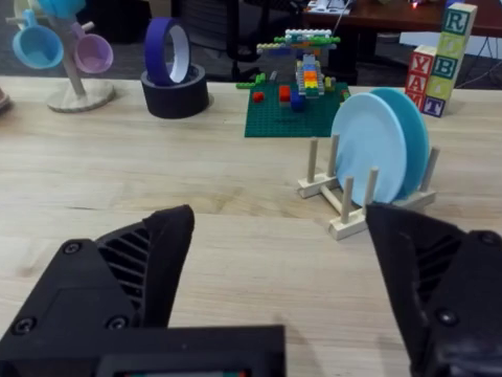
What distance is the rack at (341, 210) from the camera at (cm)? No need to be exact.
39

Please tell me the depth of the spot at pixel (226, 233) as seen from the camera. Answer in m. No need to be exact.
0.39

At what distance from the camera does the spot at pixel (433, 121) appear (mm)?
532

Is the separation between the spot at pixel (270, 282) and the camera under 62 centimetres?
Yep

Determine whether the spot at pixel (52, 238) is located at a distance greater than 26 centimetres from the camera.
Yep

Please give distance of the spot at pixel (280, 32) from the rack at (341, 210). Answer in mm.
1869

